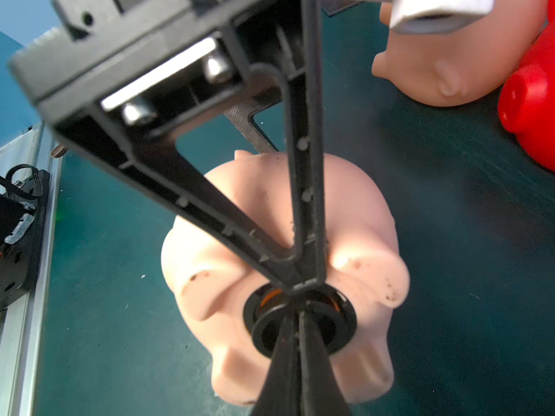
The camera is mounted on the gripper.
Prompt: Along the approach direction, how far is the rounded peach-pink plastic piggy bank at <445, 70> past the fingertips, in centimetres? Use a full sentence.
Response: Projected onto the approach axis, the distance from the fingertips to the rounded peach-pink plastic piggy bank at <445, 70> comes to 14.1 cm.

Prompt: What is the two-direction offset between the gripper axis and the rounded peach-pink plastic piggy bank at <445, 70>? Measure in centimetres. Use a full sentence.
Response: Aligning the claw with the rounded peach-pink plastic piggy bank at <445, 70> in the gripper's frame takes 11.6 cm right and 8.1 cm up.

